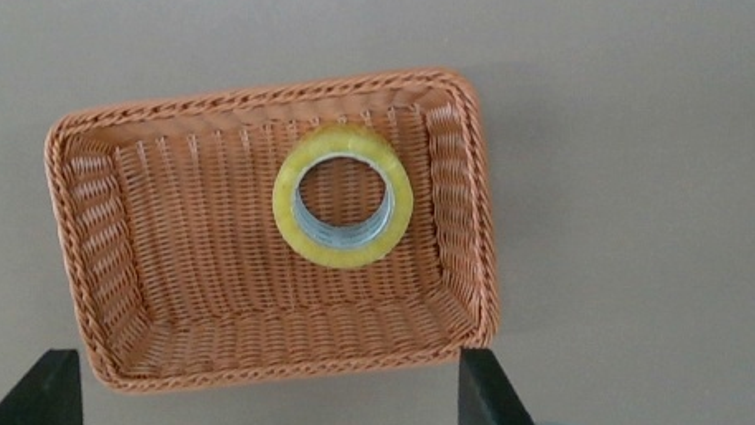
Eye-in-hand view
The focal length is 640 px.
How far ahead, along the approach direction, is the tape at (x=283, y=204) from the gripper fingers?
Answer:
34.2 cm
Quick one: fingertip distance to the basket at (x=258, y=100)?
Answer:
34.1 cm
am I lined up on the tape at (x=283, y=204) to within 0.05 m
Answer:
yes
